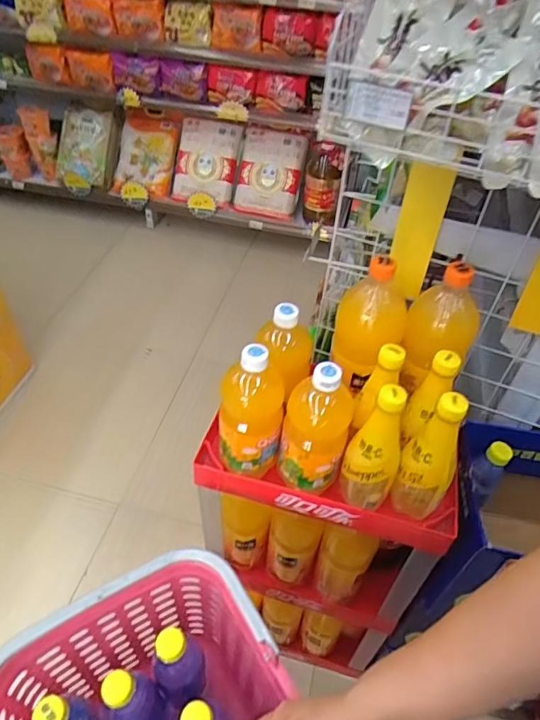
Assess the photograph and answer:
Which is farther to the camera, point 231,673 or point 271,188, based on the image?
point 271,188

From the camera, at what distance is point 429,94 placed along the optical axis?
46.0 centimetres

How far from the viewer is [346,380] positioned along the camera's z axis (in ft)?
2.184

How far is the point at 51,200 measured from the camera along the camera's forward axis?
92.84 inches

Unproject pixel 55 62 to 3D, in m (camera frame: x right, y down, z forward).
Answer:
(-0.815, -1.133, 1.896)

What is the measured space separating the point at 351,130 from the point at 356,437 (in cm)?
33.1

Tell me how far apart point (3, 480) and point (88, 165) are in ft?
4.487

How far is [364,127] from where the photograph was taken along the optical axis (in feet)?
1.555

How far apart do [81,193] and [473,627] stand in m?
2.338

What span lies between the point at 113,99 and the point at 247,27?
2.136 feet

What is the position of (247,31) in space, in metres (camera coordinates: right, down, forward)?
(-0.076, -1.120, 1.700)

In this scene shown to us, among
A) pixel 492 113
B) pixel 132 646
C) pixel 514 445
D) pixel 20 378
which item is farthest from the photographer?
pixel 20 378

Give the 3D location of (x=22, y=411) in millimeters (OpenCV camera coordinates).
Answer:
(-850, 176, 1710)

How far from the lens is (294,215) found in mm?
2192

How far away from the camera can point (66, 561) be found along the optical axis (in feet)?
4.475

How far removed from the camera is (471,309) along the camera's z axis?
598 millimetres

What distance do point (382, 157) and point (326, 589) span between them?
70.8 cm

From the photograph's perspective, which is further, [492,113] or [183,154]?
[183,154]

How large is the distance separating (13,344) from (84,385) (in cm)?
33.4

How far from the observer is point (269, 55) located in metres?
1.779

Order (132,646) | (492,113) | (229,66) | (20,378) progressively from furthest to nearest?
(229,66) > (20,378) > (132,646) > (492,113)

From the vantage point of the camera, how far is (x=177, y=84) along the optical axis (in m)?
1.885
